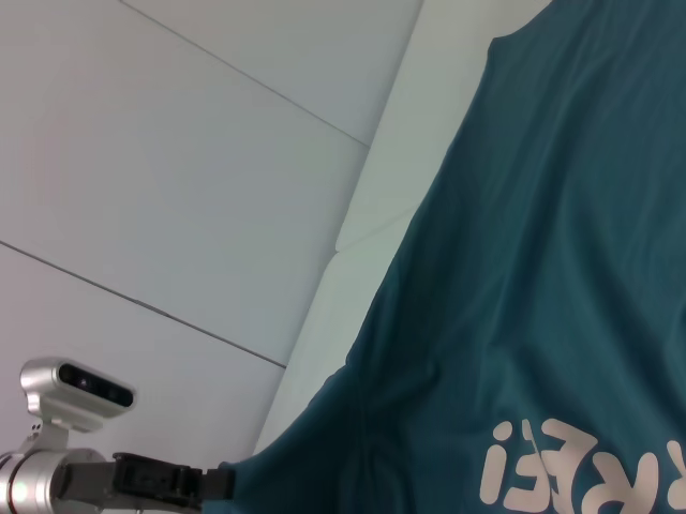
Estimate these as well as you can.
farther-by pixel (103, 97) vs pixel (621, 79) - 44.0 centimeters
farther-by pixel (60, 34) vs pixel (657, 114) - 48.7 centimeters
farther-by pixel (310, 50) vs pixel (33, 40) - 17.0 centimeters
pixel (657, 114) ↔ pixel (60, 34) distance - 80.4 centimeters
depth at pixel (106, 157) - 90.5 centimeters
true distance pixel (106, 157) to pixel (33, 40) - 18.7 centimeters
